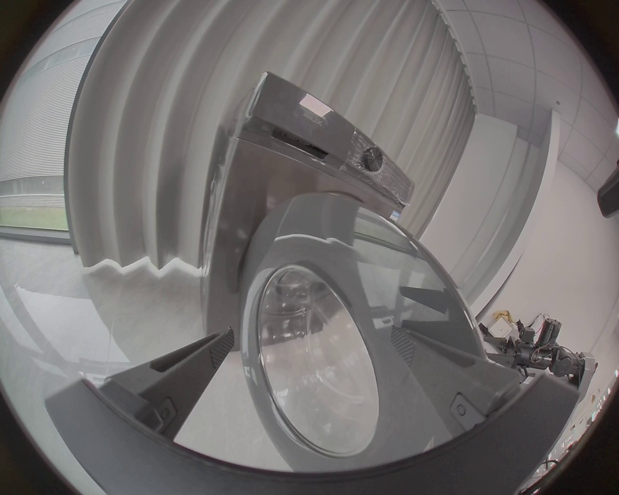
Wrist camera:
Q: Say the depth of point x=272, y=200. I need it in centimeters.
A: 32
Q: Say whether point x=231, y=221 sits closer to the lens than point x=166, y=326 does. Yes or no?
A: Yes
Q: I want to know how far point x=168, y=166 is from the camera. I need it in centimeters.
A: 52
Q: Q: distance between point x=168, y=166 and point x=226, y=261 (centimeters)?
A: 57
